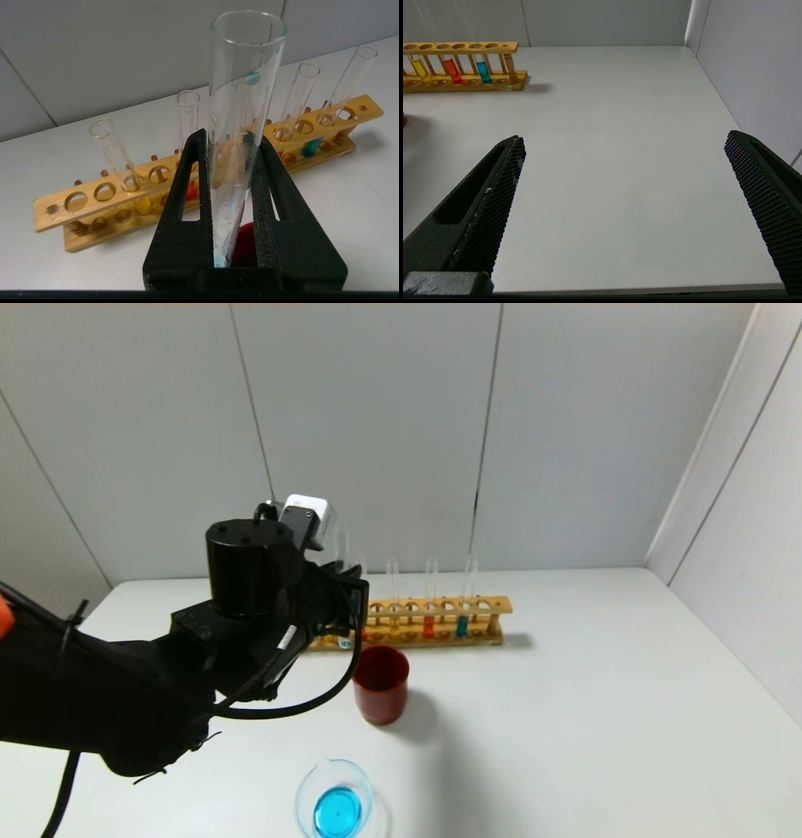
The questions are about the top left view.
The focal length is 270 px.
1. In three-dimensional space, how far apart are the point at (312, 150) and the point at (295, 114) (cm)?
11.3cm
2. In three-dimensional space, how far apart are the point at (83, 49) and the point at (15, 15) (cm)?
8.2cm
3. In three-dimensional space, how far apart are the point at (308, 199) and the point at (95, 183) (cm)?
26.9cm
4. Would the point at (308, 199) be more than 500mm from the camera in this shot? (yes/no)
No
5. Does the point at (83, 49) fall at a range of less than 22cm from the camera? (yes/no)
No
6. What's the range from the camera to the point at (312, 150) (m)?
0.367m
